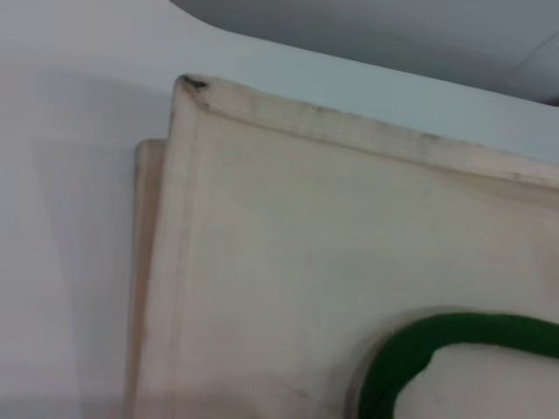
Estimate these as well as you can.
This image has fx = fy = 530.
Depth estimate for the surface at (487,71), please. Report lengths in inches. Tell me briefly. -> It's 13.5 in away.
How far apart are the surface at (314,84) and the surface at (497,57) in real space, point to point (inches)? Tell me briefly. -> Roughly 4.8 in.
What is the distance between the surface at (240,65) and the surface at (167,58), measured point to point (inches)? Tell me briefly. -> Close to 1.5 in.
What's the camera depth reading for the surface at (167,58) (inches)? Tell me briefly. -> I'd estimate 10.9 in.
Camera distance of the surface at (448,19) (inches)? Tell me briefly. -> Looks like 11.9 in.
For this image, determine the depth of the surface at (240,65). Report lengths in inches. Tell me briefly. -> Close to 11.2 in.
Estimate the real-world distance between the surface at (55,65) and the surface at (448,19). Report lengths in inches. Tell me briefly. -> Approximately 8.3 in.
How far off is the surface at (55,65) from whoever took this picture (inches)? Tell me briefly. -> The depth is 10.0 in.
